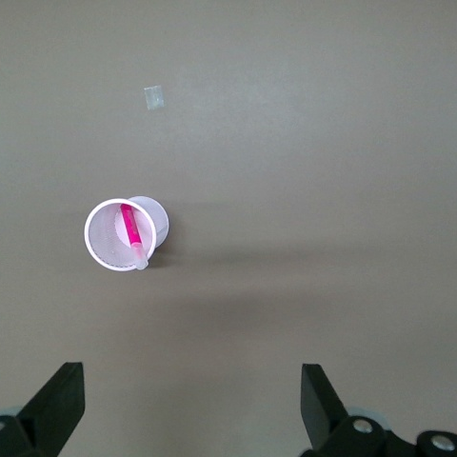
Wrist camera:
Question: Tell me the up/down offset of the pink marker at x=131, y=229 relative to the end effector's line of sight in the wrist image. Use centimetres. Digits only. Positive means up. Answer 'not visible' if you can't see it.
Answer: 3.8

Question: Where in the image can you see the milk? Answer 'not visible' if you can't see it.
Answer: not visible

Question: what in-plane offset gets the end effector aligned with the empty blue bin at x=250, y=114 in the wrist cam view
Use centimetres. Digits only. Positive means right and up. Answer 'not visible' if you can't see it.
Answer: not visible

